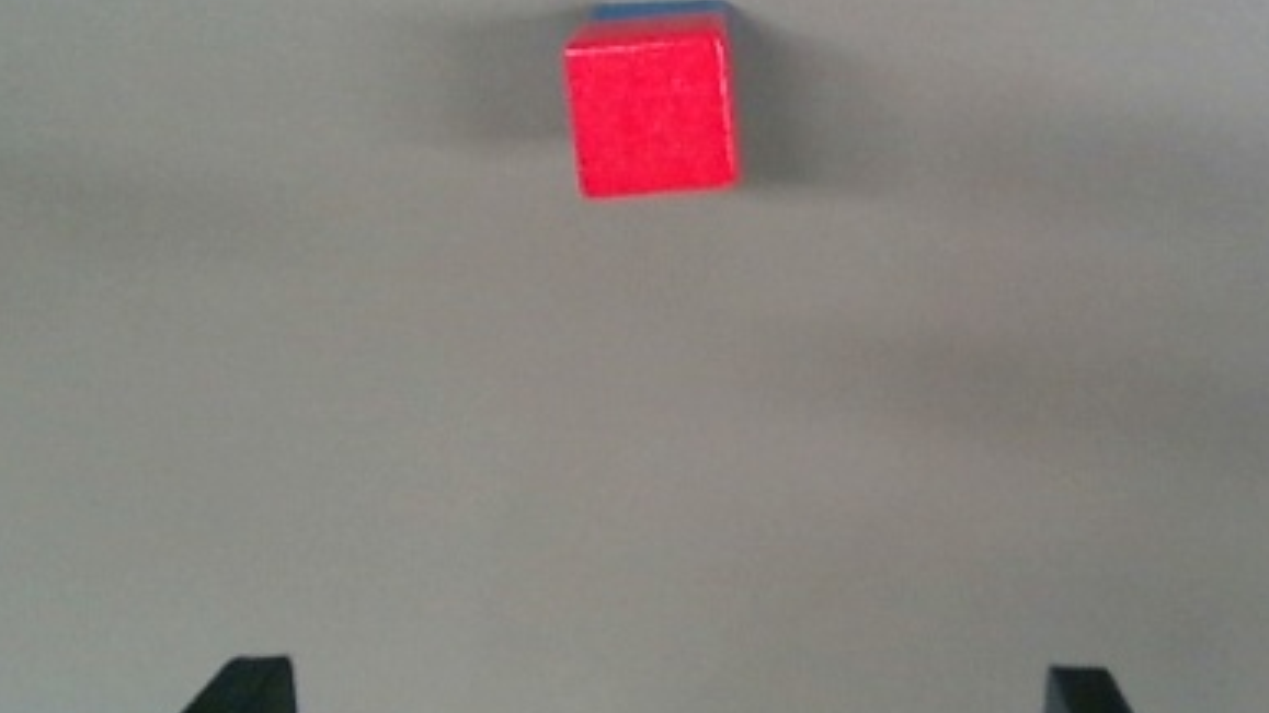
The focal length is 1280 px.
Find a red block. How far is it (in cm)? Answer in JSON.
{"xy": [655, 113], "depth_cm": 39.6}
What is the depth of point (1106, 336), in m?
0.524
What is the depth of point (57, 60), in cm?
47.4
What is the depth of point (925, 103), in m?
0.491
